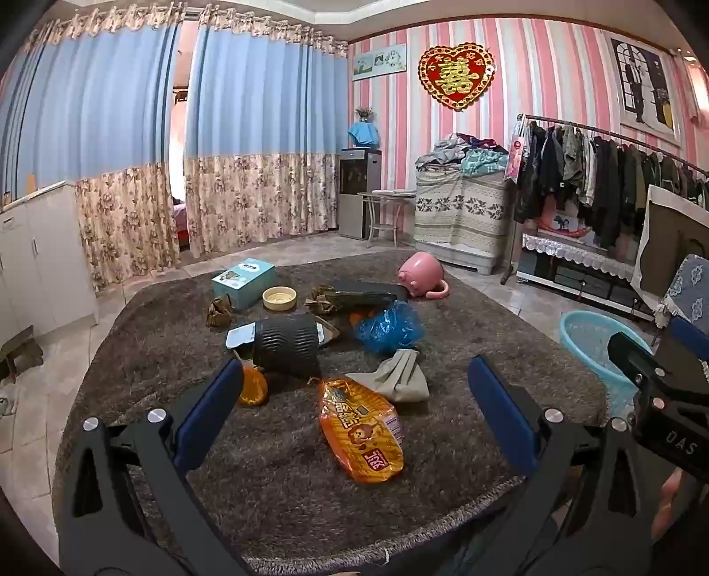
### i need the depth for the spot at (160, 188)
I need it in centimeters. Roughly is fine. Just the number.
174

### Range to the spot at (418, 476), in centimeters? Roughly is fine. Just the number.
19

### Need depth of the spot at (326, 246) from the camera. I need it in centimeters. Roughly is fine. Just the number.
277

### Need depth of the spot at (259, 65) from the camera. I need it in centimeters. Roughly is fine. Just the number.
197

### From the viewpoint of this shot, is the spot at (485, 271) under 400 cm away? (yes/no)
Yes

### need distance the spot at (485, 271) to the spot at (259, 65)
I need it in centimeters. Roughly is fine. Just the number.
289

